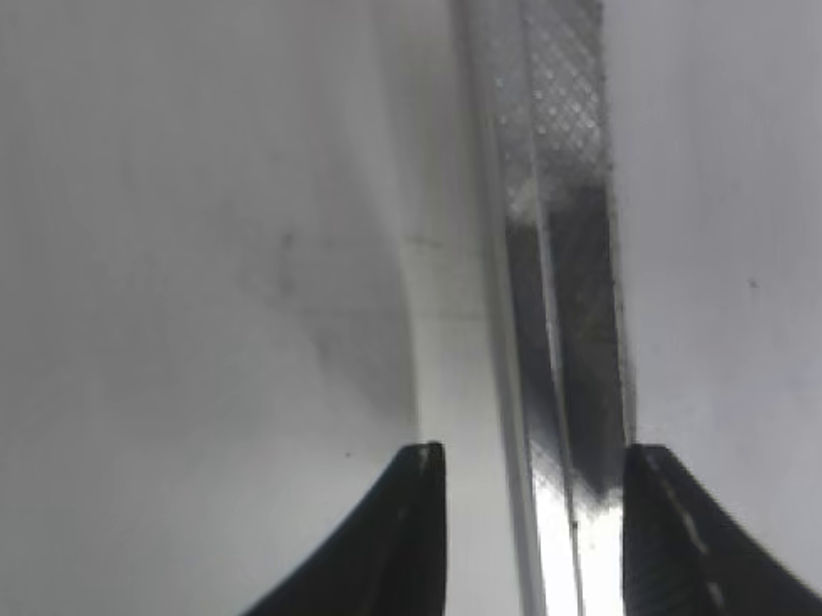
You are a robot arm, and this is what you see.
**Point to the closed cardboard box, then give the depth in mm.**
I can't find the closed cardboard box in this picture.

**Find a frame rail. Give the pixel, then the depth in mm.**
x=556, y=164, 120 millimeters

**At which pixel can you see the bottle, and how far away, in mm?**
I'd need a view that shows the bottle, and this one doesn't.

